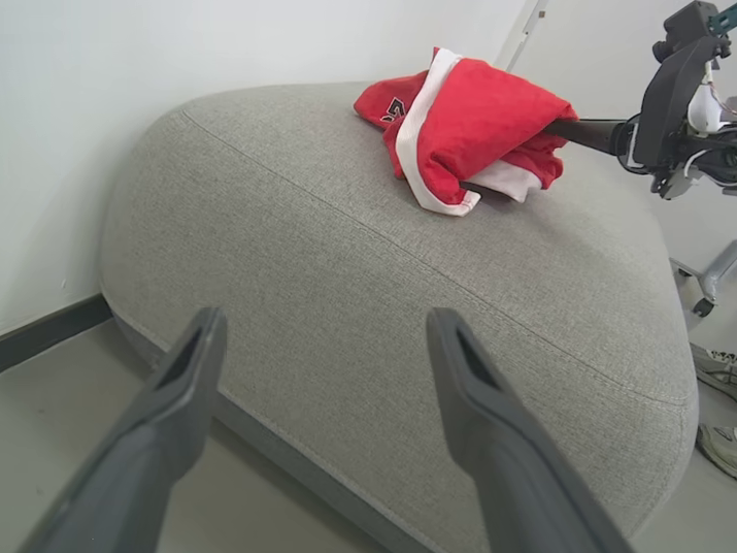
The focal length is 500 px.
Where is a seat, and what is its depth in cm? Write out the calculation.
Pixel: (334, 273)
Opposite edges: (163, 115), (675, 487)
Apparent size = sqrt((675 - 163)^2 + (487 - 115)^2) = 633 px
Physical size ≈ 52.8 cm
Depth = focal length * physical size / apparent size = 500 * 52.8 / 633 = 41.7 cm
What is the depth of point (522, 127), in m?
0.402
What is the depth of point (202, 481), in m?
0.529
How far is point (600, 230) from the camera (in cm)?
52.4
